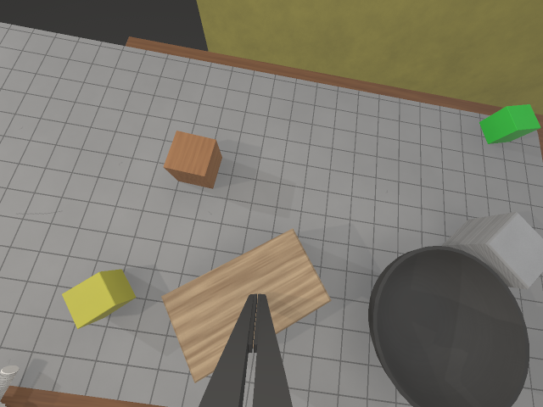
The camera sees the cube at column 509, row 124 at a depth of 231 mm.
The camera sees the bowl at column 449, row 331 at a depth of 197 mm.
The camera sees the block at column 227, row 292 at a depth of 145 mm.
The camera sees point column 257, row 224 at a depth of 212 mm.
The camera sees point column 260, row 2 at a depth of 419 mm.
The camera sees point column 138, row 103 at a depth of 233 mm.
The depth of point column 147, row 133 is 226 mm.
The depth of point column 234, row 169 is 224 mm.
